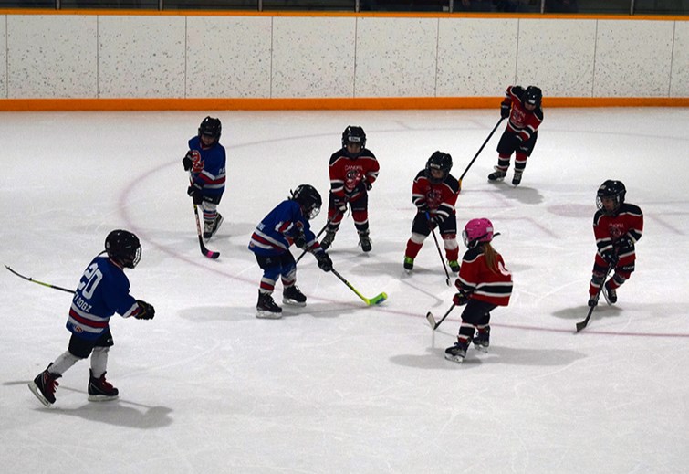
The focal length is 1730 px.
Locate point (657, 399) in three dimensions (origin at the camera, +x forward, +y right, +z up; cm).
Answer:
(842, 152, -79)

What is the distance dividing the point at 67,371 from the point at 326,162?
8.09 metres

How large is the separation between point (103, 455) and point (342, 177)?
16.7 ft

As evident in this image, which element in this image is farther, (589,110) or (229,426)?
(589,110)

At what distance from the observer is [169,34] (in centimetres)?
1960

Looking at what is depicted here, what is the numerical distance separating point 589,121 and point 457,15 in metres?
2.05

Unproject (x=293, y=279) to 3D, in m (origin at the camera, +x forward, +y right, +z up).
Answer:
(10.33, -0.30, -0.26)

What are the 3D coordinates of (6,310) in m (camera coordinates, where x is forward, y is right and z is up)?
(10.04, -1.95, -0.43)

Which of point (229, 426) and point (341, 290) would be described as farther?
point (341, 290)

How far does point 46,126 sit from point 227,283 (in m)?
7.77

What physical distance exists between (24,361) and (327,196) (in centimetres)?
590

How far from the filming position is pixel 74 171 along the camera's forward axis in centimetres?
1555

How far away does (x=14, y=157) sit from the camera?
16210 millimetres

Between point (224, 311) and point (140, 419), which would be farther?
point (224, 311)

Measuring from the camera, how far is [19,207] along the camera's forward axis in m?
13.6

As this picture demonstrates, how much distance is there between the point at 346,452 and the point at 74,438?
1.18 metres

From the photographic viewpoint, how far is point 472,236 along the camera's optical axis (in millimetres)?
8830

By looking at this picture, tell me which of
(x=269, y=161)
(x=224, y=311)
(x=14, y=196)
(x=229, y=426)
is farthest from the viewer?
(x=269, y=161)

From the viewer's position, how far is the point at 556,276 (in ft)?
38.0

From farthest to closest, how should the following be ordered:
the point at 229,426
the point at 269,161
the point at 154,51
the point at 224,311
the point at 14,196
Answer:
the point at 154,51 > the point at 269,161 > the point at 14,196 > the point at 224,311 > the point at 229,426

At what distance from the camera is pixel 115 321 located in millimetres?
9835

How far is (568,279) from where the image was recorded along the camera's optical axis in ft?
37.6

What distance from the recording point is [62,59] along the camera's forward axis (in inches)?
761
